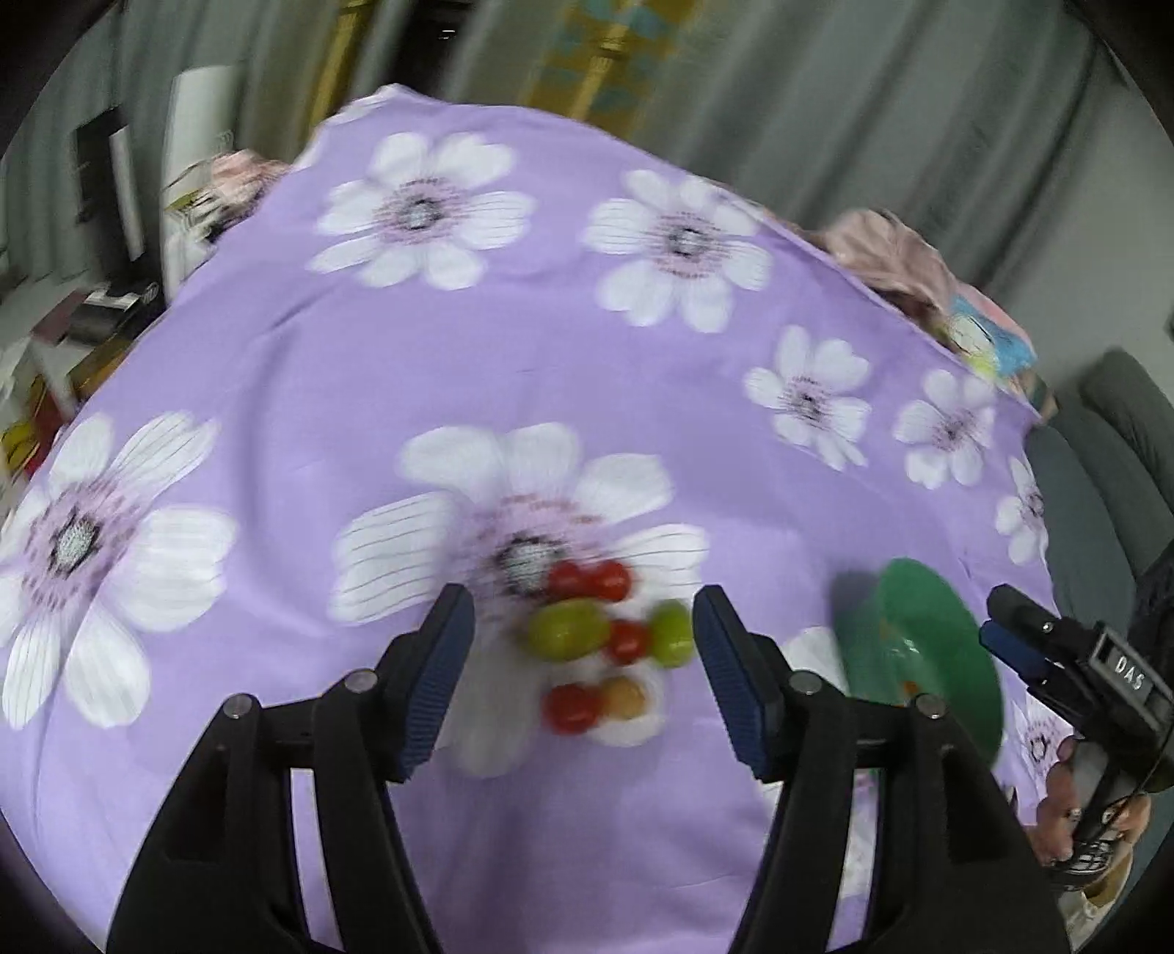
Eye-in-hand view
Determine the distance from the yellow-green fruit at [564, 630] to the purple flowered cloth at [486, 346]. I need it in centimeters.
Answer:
roughly 28.2 centimeters
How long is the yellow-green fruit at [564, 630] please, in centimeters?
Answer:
roughly 4.4 centimeters
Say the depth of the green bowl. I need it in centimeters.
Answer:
roughly 33.6 centimeters
